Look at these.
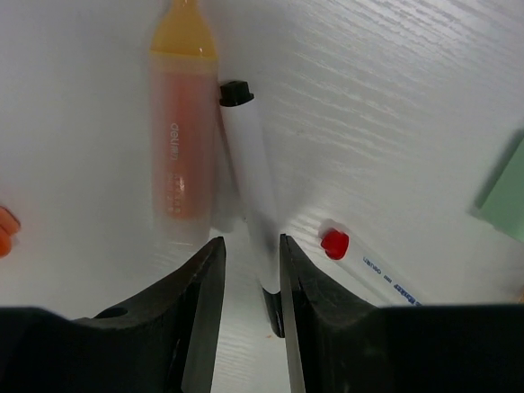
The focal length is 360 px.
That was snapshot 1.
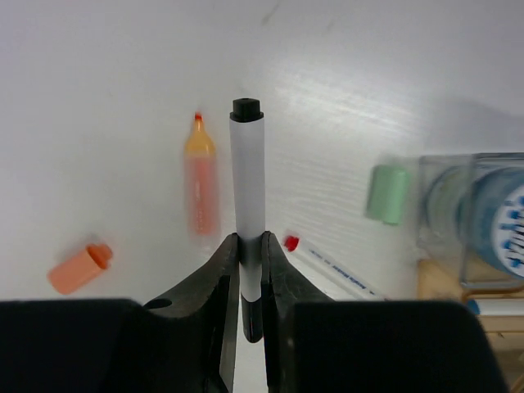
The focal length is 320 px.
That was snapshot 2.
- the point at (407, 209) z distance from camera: 24.2 cm.
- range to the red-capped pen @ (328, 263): 24.8 cm.
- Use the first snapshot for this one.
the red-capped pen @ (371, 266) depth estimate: 16.9 cm.
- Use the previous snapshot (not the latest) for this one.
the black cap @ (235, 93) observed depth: 12.4 cm.
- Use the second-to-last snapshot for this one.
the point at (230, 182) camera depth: 14.8 cm.
